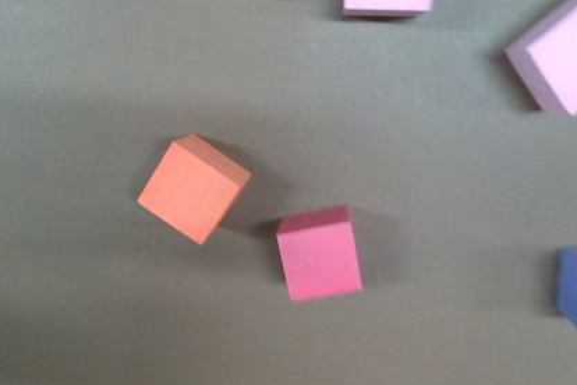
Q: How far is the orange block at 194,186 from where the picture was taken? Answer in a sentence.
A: The camera is separated from the orange block at 194,186 by 16.6 inches.
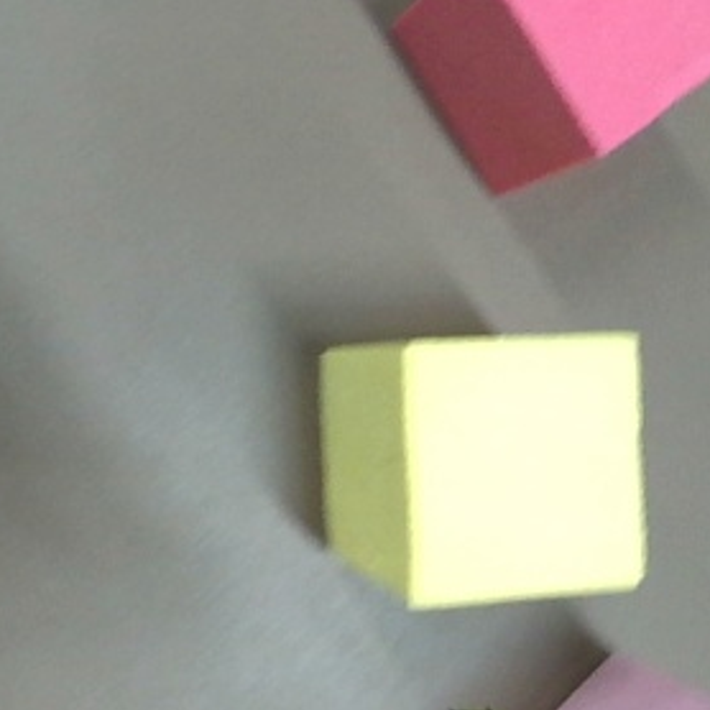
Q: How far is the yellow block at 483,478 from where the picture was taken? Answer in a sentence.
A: The camera is separated from the yellow block at 483,478 by 8.8 inches.
